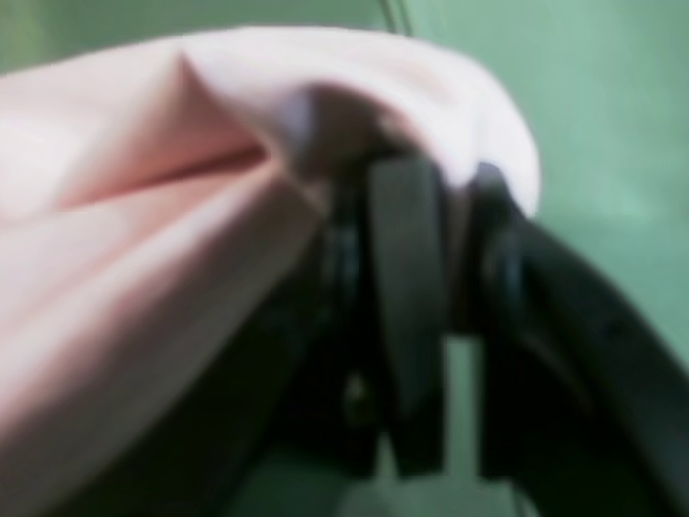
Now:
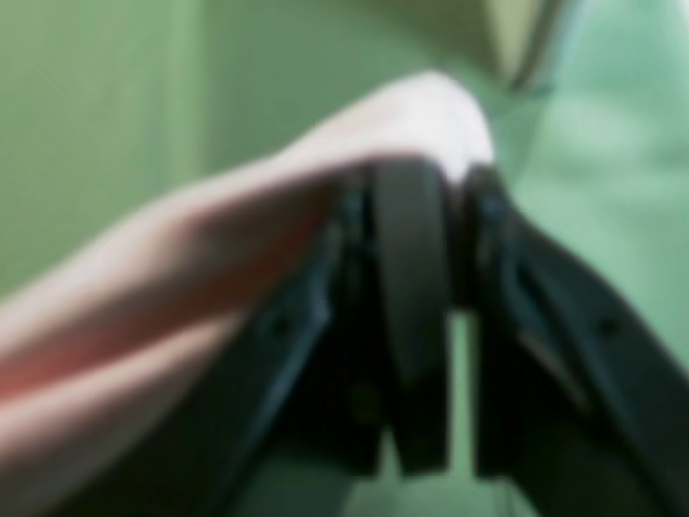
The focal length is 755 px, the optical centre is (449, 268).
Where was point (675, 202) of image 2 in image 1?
out of view
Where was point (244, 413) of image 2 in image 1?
on the gripper
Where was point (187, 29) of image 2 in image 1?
out of view
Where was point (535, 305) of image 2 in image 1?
on the gripper
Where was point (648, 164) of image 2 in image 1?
out of view
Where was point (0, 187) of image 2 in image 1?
out of view
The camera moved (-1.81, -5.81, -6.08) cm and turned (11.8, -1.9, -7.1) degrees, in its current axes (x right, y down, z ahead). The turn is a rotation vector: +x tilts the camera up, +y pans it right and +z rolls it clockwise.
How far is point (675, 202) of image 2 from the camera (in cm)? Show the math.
In image 1: out of view, so can't triangulate
Estimated depth ≈ 40.0 cm
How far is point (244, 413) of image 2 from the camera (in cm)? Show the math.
In image 1: it moves with the camera, so can't triangulate
Estimated depth ≈ 7.1 cm
